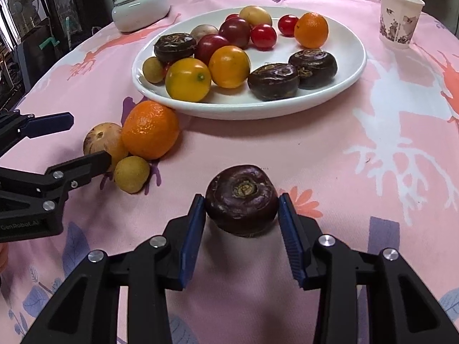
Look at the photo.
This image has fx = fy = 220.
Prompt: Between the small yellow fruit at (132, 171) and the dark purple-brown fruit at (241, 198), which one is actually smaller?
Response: The small yellow fruit

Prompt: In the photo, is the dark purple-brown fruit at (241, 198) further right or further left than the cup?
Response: Left

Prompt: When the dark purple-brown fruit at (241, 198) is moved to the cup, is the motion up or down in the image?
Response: Up

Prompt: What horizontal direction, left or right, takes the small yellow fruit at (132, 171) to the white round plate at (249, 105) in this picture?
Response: Right

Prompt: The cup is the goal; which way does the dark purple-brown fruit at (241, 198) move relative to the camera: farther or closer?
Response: Farther

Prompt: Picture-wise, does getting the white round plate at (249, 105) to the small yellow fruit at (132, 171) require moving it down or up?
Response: Down

